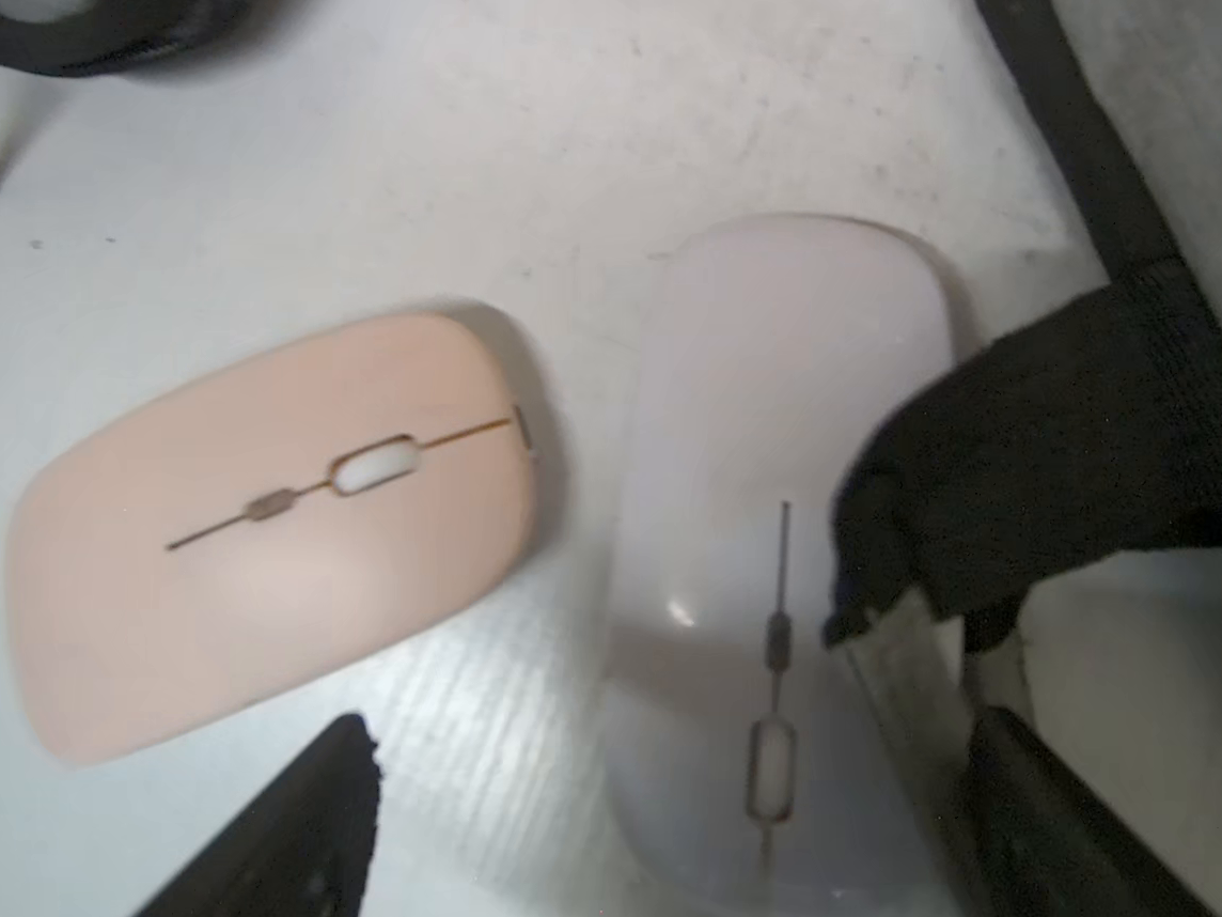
Report the longest visible dimension of the mouse at pixel <301, 506>. Give it in cm. Answer: Roughly 11.1 cm.
Where along the depth axis is the mouse at pixel <301, 506>, counting from the camera in cm? Answer: It's 13.9 cm away.
Hey, how wide's the mouse at pixel <301, 506> in cm? Answer: Approximately 6.0 cm.
